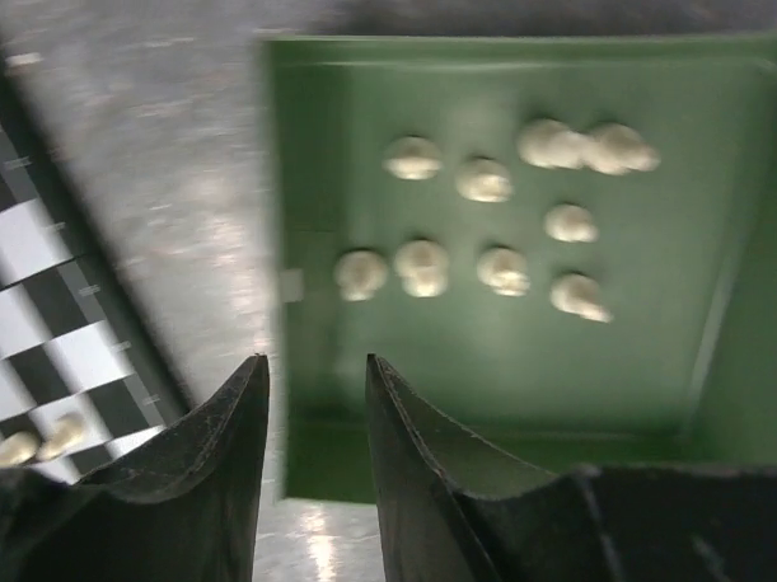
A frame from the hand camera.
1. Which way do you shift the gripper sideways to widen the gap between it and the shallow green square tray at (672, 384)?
left
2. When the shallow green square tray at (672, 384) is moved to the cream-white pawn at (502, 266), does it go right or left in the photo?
left
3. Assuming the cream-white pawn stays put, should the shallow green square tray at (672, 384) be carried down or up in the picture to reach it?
up
